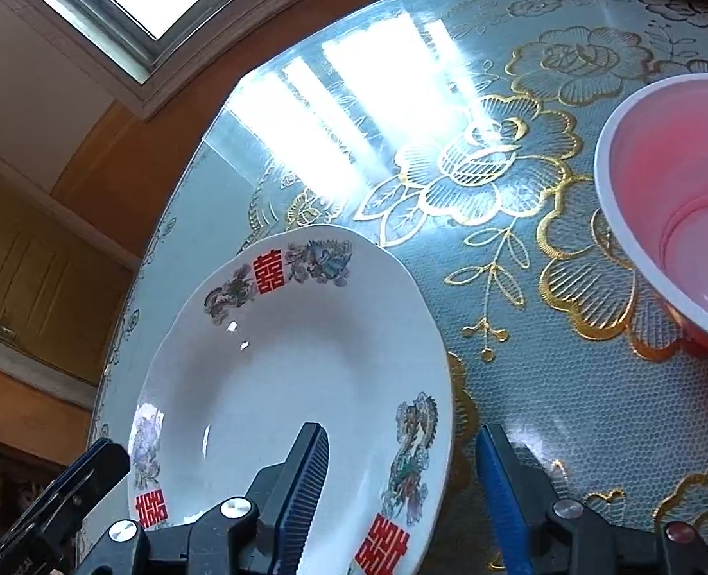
**please estimate depth for the spot at pixel (251, 502)
I need it in inches.**
3.0

**please estimate depth for the spot at pixel (638, 308)
I need it in inches.**
4.8

**please estimate depth for the spot at pixel (464, 533)
I need it in inches.**
4.7

